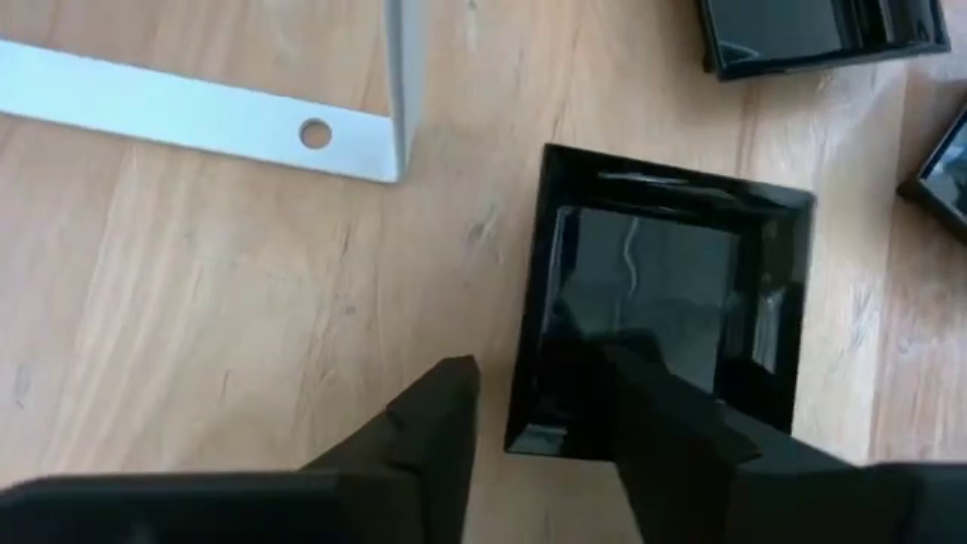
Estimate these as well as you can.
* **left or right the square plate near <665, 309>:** right
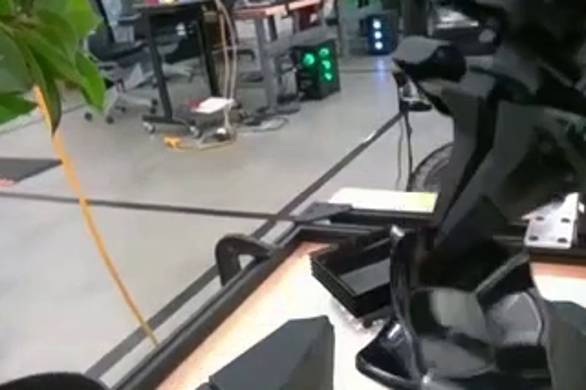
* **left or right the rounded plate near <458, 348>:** right
